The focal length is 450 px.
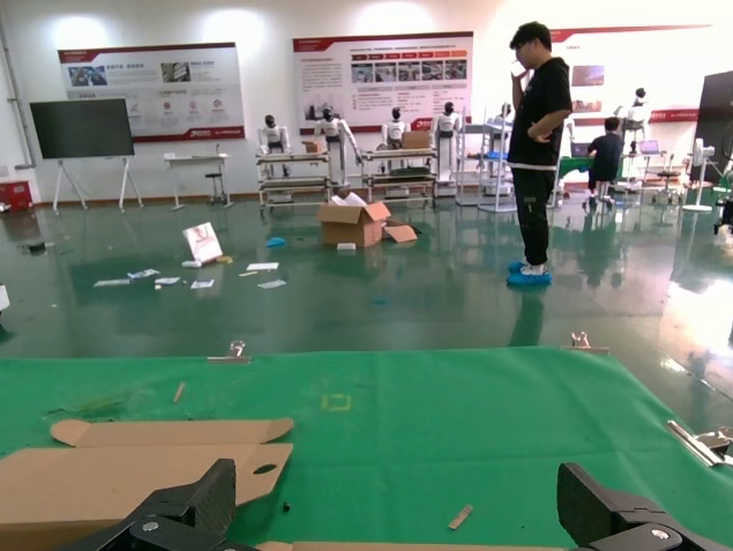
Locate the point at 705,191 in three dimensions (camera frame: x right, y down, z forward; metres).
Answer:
(4.525, -1.124, 5.939)

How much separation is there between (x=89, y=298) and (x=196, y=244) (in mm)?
929

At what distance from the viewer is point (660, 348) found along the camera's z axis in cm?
251.7

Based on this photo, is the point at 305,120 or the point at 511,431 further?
the point at 305,120

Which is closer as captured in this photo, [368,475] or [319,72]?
[368,475]

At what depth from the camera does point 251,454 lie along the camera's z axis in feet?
1.696

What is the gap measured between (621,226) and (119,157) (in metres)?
7.170

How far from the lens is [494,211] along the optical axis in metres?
6.286

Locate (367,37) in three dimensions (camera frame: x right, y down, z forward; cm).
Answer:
(1.7, -348.1, 660.8)

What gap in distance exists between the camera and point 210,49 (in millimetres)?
6669

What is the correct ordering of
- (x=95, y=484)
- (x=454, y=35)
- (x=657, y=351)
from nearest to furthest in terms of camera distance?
1. (x=95, y=484)
2. (x=657, y=351)
3. (x=454, y=35)

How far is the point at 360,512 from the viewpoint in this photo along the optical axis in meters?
0.444

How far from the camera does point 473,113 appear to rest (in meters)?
6.858

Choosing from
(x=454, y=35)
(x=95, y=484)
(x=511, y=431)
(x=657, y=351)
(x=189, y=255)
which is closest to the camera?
(x=95, y=484)

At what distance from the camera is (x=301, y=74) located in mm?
6812

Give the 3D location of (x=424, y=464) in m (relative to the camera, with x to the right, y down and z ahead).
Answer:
(0.065, 0.213, 0.505)

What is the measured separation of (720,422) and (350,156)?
597.7 centimetres

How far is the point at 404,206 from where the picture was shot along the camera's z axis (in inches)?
271.00

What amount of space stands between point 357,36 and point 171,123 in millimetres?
3095

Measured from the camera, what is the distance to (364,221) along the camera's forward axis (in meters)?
4.325

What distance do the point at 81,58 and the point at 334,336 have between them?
6566 millimetres

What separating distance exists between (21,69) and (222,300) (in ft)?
19.683

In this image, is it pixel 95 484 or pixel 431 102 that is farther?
pixel 431 102
